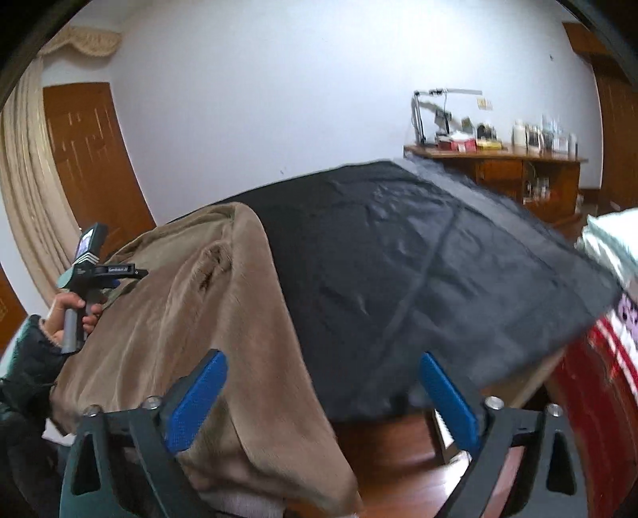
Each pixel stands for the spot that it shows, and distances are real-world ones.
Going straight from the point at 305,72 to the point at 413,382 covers 181.0 cm.
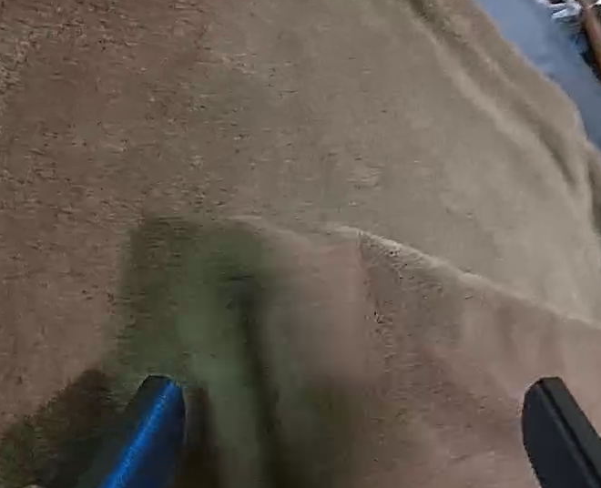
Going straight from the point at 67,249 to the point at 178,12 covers 8.1 cm.
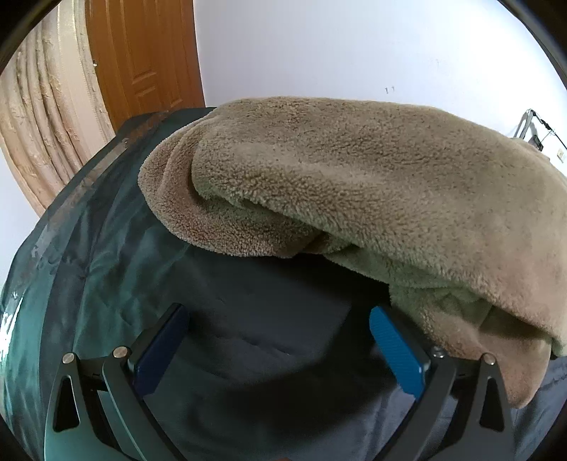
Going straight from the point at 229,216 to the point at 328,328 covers 8.1 cm.
